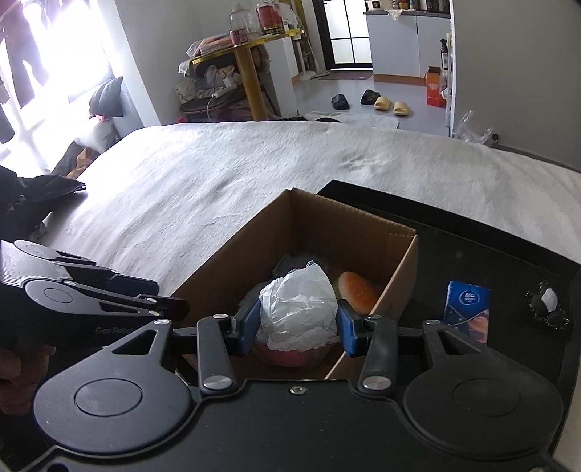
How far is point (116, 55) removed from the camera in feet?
3.613

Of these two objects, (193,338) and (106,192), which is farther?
(106,192)

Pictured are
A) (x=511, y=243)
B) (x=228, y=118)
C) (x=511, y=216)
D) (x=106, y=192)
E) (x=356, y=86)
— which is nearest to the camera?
(x=511, y=243)

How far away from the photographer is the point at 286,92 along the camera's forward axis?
5.541 feet

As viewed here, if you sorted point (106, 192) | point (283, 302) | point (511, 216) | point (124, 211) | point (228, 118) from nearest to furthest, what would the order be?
point (283, 302), point (511, 216), point (124, 211), point (106, 192), point (228, 118)

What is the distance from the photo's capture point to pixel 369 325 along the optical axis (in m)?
0.093

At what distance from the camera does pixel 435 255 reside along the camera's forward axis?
308 millimetres

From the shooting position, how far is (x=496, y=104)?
96.3 centimetres

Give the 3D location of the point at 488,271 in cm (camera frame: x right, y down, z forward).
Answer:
(23.2, 3.9, 26.9)

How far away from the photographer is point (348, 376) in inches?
6.28

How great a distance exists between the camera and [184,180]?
0.601 metres

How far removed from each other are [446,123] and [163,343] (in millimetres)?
1840

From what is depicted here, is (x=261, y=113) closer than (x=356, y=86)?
Yes

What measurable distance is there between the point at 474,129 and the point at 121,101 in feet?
7.636

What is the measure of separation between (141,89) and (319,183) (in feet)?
4.870

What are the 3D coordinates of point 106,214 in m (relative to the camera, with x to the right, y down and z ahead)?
(-0.506, -0.066, 0.582)

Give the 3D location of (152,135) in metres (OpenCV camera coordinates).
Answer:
(-0.602, -0.431, 0.941)

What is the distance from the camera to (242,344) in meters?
0.092

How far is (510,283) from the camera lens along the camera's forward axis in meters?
0.248

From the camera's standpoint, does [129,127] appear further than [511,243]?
Yes

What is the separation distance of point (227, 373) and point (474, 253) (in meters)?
0.335

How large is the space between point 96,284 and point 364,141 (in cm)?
55.2

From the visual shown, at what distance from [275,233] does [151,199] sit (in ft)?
1.416
